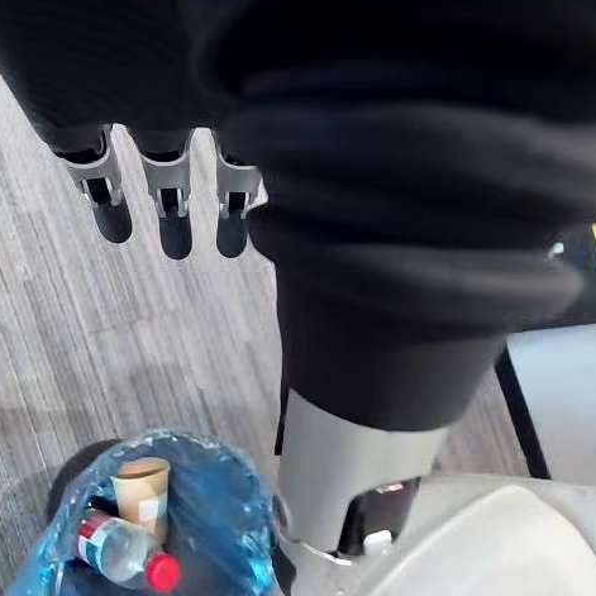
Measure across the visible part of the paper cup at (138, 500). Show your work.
True size ≈ 6.2 cm
Edge pixels: (117, 500), (166, 500)
Apparent size = 166 − 117 = 49 px
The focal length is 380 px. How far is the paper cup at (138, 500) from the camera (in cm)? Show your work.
Depth = focal length × true size ÷ apparent size = 380 × 6.2 ÷ 49 = 48.1 cm
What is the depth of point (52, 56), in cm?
7.1
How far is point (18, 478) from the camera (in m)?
0.489
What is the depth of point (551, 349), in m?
1.015
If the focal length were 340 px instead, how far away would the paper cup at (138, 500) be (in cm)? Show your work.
Depth = focal length × true size ÷ apparent size = 340 × 6.2 ÷ 49 = 43.0 cm
